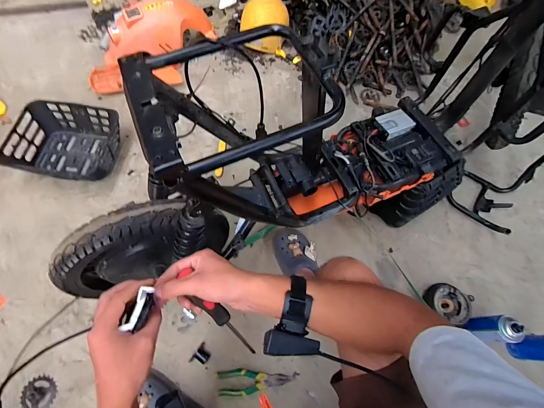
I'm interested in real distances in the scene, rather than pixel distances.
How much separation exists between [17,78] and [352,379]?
1.581 meters

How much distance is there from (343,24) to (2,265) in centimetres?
151.9

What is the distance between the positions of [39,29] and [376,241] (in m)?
1.694

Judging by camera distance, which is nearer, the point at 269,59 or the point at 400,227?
the point at 400,227

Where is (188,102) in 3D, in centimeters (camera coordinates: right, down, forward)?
(-14.4, -17.5, 50.7)

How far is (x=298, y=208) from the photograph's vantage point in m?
0.756

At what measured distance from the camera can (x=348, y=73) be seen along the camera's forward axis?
1.211m

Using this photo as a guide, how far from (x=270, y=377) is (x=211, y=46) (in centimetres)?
79.7

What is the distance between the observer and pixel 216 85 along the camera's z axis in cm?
121.1

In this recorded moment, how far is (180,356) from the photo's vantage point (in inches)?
31.55

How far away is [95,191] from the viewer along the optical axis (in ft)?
3.309

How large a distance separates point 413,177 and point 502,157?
0.646 metres

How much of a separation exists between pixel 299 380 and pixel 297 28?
1414mm

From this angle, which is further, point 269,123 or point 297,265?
point 269,123

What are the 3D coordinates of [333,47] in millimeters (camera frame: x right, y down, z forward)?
(256, -648, 1217)

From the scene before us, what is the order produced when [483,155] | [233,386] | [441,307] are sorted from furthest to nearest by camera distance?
[483,155] → [441,307] → [233,386]

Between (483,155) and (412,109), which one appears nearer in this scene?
(412,109)

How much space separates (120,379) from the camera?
0.322 metres

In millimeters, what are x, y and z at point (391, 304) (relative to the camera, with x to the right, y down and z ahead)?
(151, 127, 369)

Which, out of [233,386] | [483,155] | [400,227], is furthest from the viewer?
[483,155]

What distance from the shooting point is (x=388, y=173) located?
742mm

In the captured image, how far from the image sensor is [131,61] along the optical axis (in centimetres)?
40.6

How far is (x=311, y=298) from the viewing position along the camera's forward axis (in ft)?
1.261
